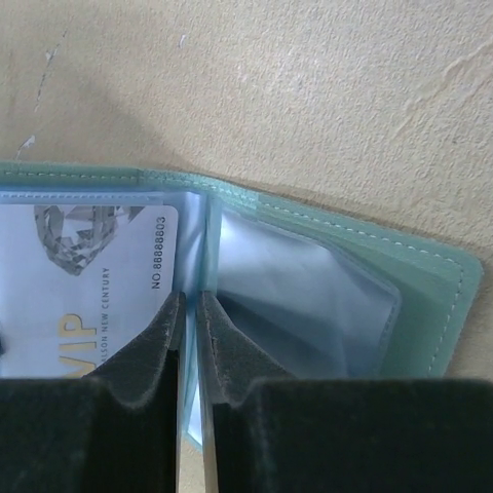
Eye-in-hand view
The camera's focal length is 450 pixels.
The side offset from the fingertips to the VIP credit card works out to 32 millimetres to the left.
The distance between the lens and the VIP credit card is 135 millimetres.
